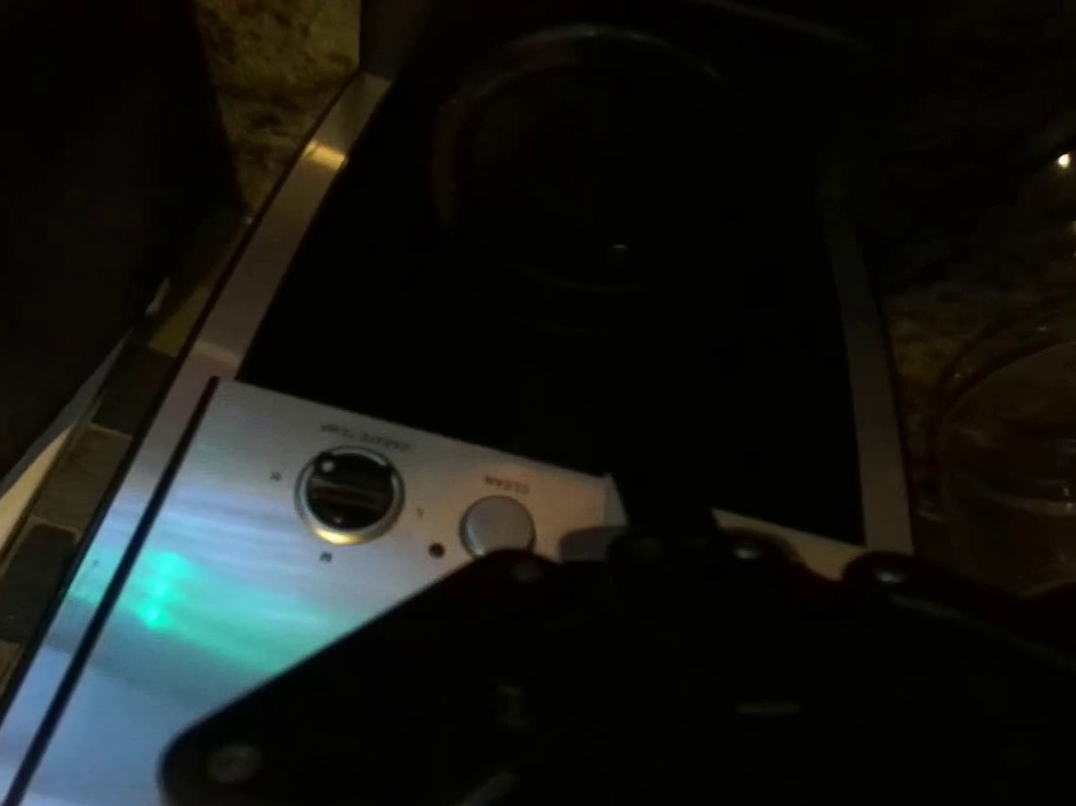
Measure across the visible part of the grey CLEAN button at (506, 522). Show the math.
Physical span ~ 1.5 cm
Edge pixels: (458, 529), (533, 519)
Span in pixels = sqrt((533 - 458)**2 + (529 - 519)**2) = 76 px
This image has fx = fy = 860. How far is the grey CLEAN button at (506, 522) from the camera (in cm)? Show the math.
Depth = focal length * physical span / span in pixels = 860 * 1.5 / 76 = 17.0 cm
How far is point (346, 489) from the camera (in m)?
0.162
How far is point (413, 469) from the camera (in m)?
0.167
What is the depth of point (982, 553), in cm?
45.7
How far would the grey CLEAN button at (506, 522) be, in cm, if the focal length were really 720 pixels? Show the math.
Depth = focal length * physical span / span in pixels = 720 * 1.5 / 76 = 14.2 cm
